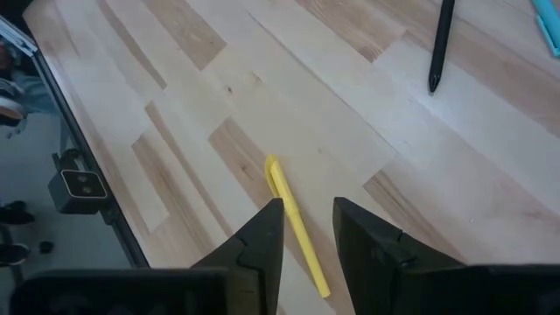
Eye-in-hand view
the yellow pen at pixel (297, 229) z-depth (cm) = 26.0
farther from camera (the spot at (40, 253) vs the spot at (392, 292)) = spot at (40, 253)
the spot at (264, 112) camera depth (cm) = 30.2
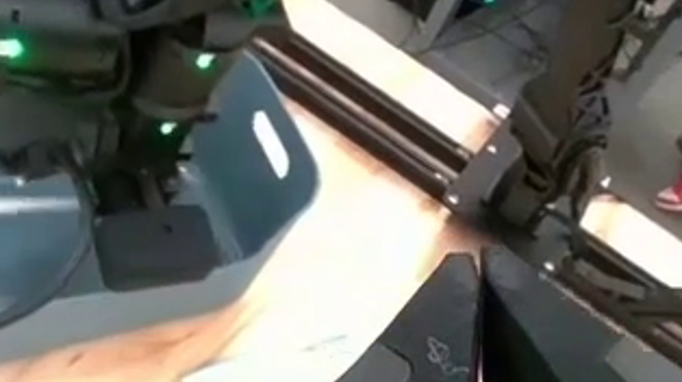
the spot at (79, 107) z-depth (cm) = 35.5
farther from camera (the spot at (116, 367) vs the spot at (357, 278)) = spot at (357, 278)
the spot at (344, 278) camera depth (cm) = 57.4
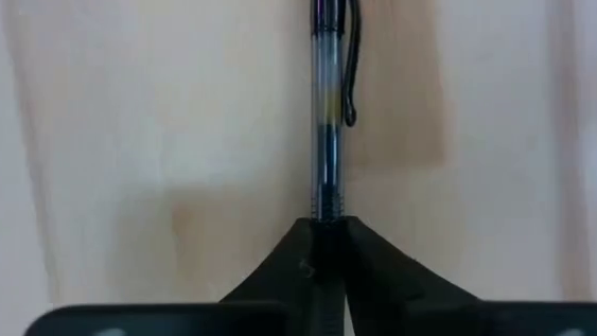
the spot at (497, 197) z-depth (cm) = 9.7
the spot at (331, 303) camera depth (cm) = 9.1
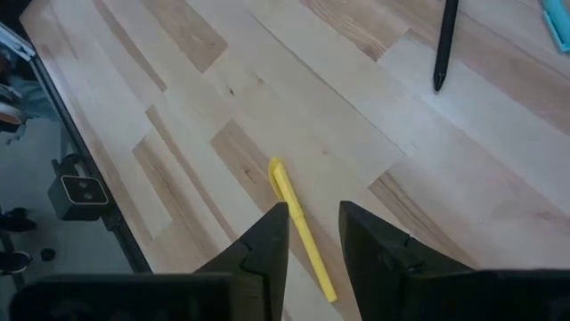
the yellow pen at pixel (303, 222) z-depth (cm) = 26.2
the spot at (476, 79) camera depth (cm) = 23.8
